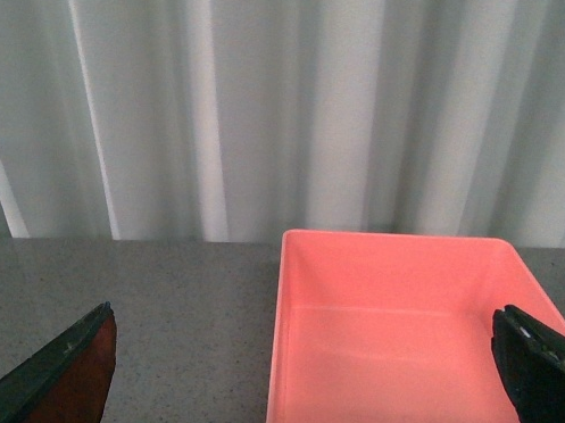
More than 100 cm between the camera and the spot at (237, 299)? no
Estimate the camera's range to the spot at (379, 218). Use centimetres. Close to 70.7 cm.
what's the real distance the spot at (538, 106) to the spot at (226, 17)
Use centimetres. 42.8 cm or so.
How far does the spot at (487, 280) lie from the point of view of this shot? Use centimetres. It's 52.6 cm away.
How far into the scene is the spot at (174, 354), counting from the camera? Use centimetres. Roughly 48.7 cm.
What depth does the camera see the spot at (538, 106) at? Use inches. About 24.5 in.
